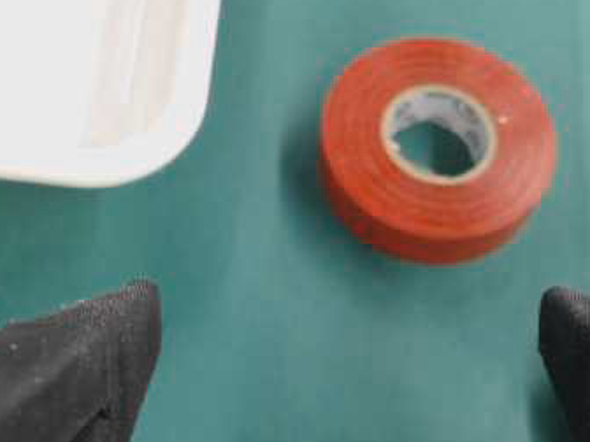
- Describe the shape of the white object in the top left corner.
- It has straight sides that meet in a rounded corner.
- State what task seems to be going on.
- The gripper seems to be about to pick up a roll of tape, perhaps to put it in the white container.
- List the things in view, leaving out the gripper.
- Red tape roll, white container, green surface
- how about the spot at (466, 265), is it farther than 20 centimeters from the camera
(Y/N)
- Y
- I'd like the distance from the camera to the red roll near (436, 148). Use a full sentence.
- The distance between the lens and the red roll near (436, 148) is 36 centimeters.
